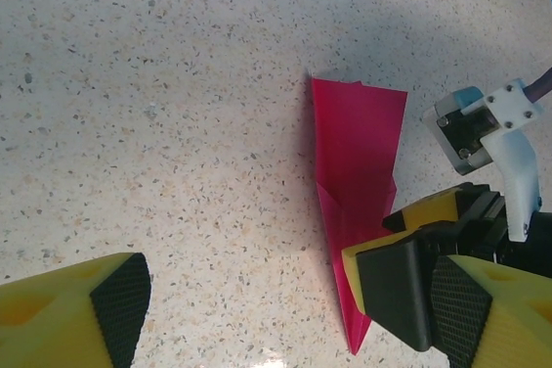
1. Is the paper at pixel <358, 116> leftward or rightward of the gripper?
Right for the paper at pixel <358, 116>.
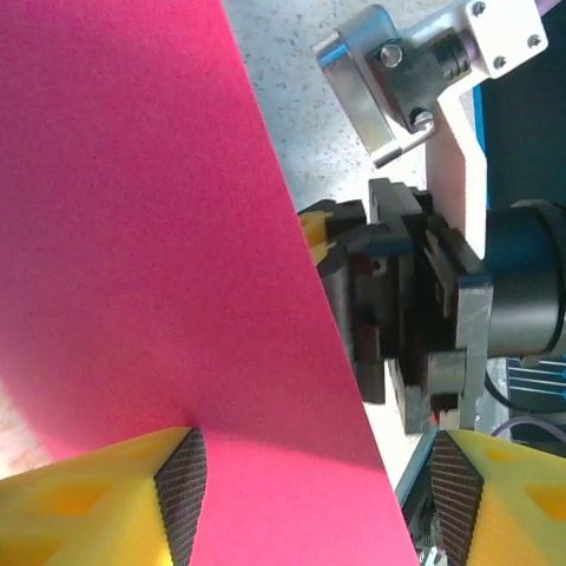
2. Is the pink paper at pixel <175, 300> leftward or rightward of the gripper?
Left for the pink paper at pixel <175, 300>.
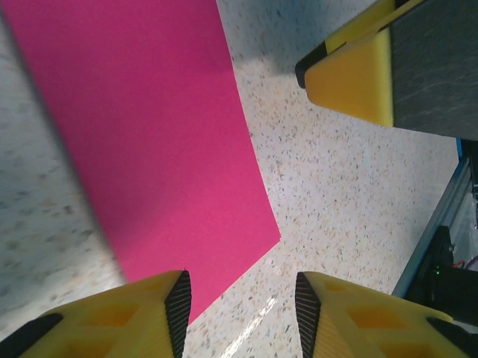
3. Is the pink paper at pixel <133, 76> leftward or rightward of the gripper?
Left for the pink paper at pixel <133, 76>.
